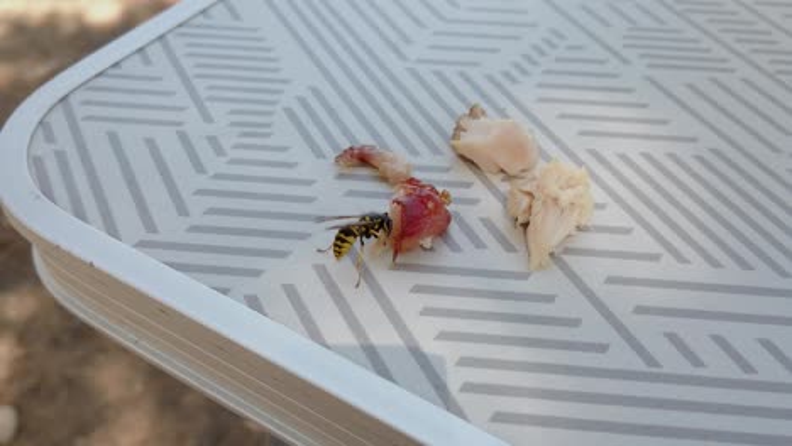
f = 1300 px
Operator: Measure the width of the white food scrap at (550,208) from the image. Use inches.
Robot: Approximately 0.6 inches
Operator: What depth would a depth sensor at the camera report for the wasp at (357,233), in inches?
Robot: Approximately 9.9 inches
